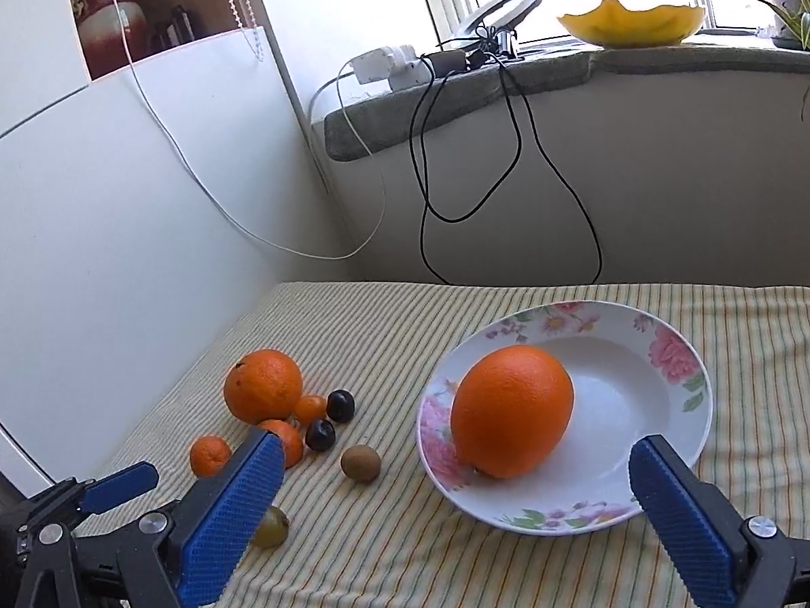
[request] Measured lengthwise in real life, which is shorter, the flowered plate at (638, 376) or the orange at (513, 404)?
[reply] orange
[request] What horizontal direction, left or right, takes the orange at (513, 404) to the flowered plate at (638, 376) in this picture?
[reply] right
